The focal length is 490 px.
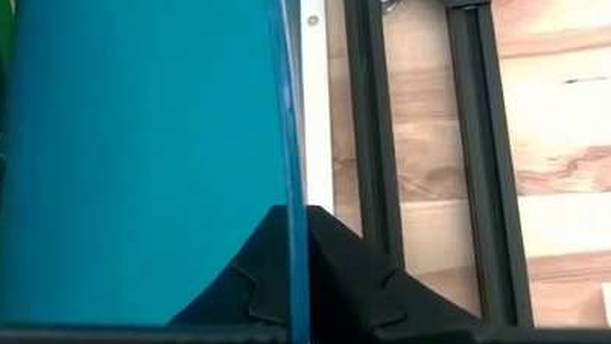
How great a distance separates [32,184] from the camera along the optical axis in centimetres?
13.2

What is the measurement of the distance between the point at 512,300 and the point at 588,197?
65 millimetres

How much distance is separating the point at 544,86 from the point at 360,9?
108mm

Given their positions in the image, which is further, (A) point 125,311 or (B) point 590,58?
(B) point 590,58

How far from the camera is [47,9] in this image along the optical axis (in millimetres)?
132

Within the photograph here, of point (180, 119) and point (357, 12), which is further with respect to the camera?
point (357, 12)

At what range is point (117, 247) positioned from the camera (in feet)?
0.41

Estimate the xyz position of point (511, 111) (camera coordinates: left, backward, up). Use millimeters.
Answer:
(-109, -276, 33)

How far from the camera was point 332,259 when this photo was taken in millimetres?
79

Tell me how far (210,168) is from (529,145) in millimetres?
205

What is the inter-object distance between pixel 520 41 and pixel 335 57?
102mm

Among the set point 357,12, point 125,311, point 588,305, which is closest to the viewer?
point 125,311

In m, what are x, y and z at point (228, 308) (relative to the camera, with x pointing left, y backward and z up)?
(0.010, -0.063, -0.017)

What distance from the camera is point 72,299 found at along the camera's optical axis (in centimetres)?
12.8

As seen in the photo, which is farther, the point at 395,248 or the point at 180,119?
the point at 395,248

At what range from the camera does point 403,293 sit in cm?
6.9

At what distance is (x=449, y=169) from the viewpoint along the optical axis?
0.28 meters

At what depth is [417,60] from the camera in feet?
0.95

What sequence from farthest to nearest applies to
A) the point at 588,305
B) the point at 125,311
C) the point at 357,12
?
the point at 357,12 → the point at 588,305 → the point at 125,311

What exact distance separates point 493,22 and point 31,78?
0.799 ft

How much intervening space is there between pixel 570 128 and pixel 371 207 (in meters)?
0.11

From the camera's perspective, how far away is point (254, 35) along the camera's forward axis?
12.4cm

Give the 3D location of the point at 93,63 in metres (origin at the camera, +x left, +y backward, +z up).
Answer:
(0.059, -0.130, 0.030)
